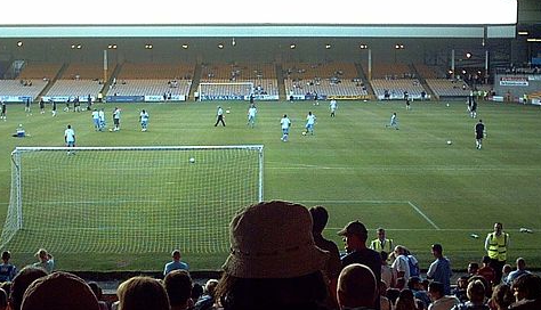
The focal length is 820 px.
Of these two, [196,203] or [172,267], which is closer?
[172,267]

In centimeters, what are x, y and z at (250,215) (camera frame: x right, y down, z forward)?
(-6, 19, 255)

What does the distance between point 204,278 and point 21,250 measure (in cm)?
473

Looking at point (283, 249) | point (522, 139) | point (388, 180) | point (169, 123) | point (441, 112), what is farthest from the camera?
point (441, 112)

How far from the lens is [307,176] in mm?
28396

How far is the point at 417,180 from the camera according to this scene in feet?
89.6

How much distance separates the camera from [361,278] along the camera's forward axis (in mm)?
4724

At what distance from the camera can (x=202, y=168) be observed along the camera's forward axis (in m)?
29.6

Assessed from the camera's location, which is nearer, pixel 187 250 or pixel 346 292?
pixel 346 292

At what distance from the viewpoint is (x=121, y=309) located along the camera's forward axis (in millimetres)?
3902

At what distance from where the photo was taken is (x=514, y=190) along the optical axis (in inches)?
997

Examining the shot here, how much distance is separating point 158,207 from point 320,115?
3577 centimetres

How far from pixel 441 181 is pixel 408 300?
62.7ft

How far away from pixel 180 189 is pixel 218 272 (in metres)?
9.25

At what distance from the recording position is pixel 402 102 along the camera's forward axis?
254ft

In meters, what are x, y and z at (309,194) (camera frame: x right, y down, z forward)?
(1.20, 1.20, 24.81)

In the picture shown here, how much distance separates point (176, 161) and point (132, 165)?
5.48ft

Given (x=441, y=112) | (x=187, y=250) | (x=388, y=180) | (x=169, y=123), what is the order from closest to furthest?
1. (x=187, y=250)
2. (x=388, y=180)
3. (x=169, y=123)
4. (x=441, y=112)

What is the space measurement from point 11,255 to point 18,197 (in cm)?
266

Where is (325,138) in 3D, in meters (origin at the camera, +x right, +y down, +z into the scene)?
(2.78, -0.83, 40.89)

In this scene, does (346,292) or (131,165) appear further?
(131,165)

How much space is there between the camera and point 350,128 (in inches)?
1847

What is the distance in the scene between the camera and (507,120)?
5336 centimetres
